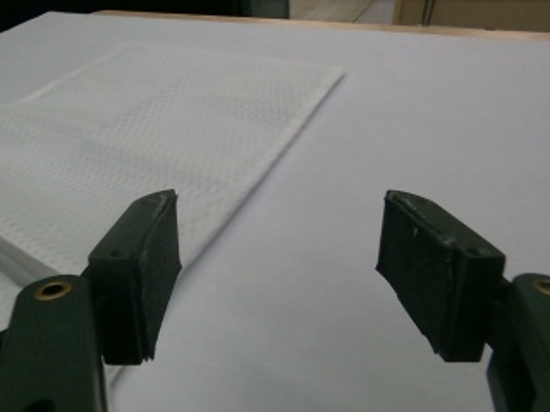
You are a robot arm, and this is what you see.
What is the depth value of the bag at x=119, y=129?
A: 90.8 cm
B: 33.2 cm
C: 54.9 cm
B
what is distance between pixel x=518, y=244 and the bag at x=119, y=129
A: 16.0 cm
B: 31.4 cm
B
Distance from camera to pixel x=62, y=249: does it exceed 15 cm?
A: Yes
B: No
A
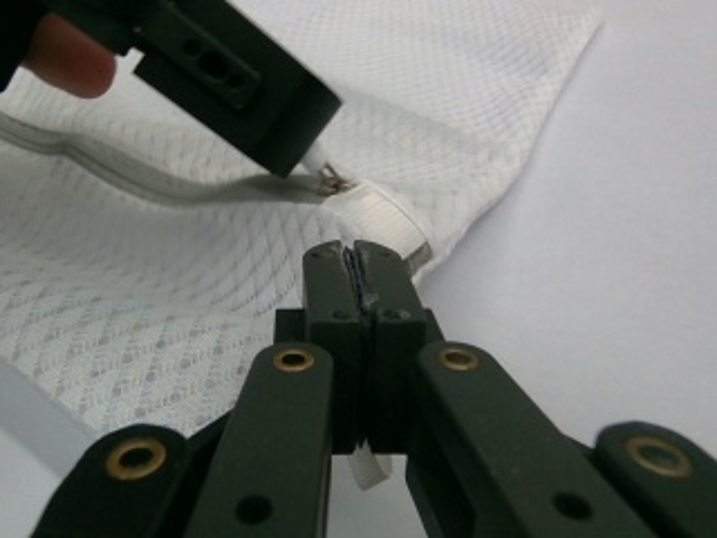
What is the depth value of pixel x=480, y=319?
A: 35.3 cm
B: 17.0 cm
B
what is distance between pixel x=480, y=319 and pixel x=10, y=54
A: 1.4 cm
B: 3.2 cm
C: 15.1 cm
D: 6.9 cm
C
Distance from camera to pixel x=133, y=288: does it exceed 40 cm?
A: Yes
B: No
B
